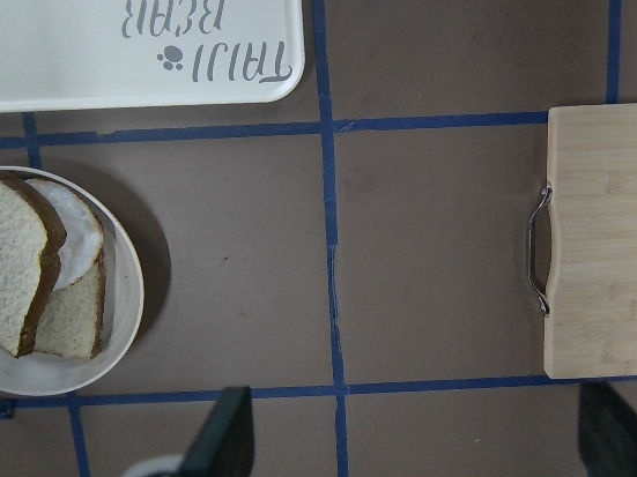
### Calculate the end-effector-frame translation, excluding approach, that aligns the gripper with the bread at pixel column 31, row 230.
left: 0.273 meters, up: 0.014 meters

### Measured only along the gripper's pointing direction, how far away from the fingertips is the bread at pixel column 31, row 230?
approx. 0.251 meters

